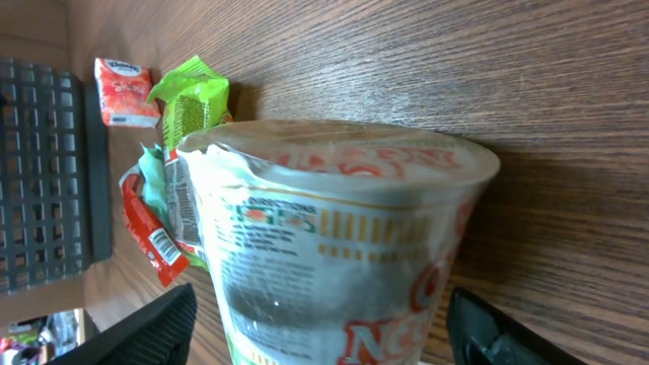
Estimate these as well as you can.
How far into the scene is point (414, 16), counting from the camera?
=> About 13.9cm.
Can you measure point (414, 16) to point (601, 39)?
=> About 6.7cm.
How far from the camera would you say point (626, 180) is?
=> About 9.4cm.
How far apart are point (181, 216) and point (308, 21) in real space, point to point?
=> About 17.0cm.
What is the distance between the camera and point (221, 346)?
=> About 29.0cm.
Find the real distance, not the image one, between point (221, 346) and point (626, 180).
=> About 30.1cm.
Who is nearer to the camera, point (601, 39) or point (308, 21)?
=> Point (601, 39).
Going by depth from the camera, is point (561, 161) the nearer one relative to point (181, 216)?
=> Yes.
